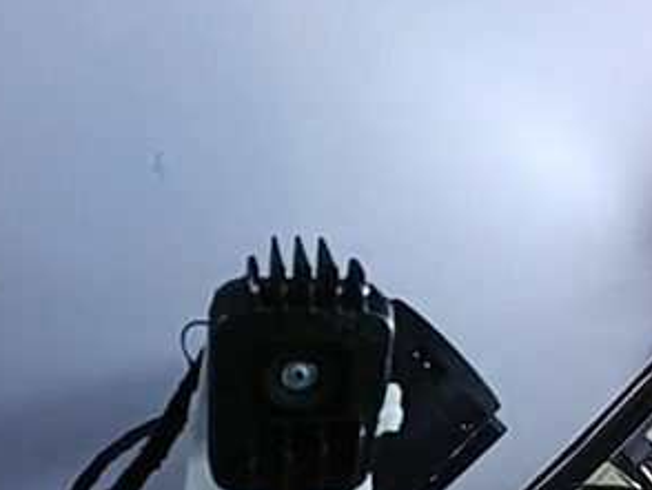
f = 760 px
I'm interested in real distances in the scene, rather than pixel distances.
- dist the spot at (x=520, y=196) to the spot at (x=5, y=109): 49.9 centimeters
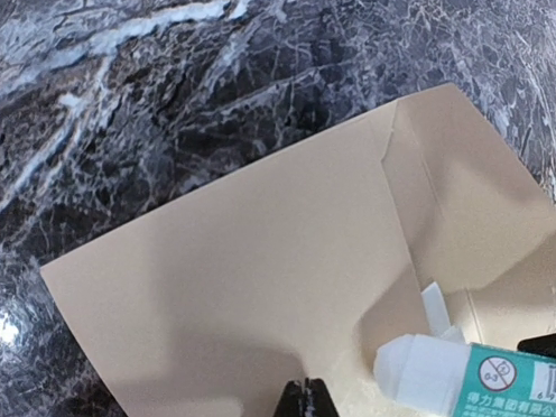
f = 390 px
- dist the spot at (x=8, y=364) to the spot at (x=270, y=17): 11.3 centimeters
